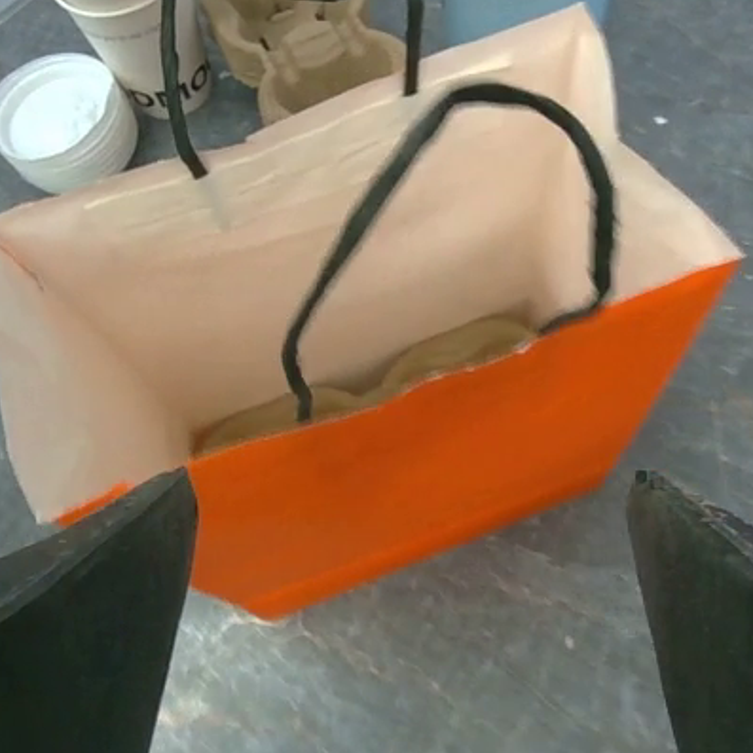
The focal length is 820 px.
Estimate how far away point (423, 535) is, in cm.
41.0
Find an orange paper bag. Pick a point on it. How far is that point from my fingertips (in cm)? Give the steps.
Where the fingertips would meet: at (410, 487), depth ≈ 15.0 cm
Orange paper bag: at (152, 321), depth ≈ 32.3 cm
Forward = object depth - fingertip depth = 32.3 - 15.0 = 17.3 cm
Right of the fingertips ≈ -10.4 cm
Down from the fingertips ≈ -4.6 cm
Straight-line distance = sqrt(forward^2 + right^2 + down^2) = sqrt(17.3^2 + (-10.4)^2 + (-4.6)^2) = 20.7 cm
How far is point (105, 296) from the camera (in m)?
0.296
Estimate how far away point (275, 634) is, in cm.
46.1
